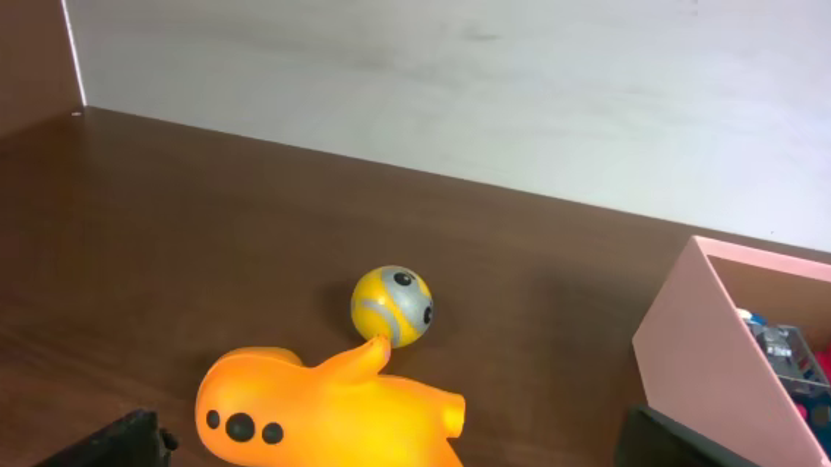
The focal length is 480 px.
What lateral offset separates the yellow toy at (346, 426) from the gripper's fingertips?
[1] left: 2.3 centimeters [2] right: 2.3 centimeters
Answer: 1
Distance the end effector must still advance to draw level with the yellow toy at (346, 426)?
[1] 5.9 centimeters [2] 9.5 centimeters
Answer: 2
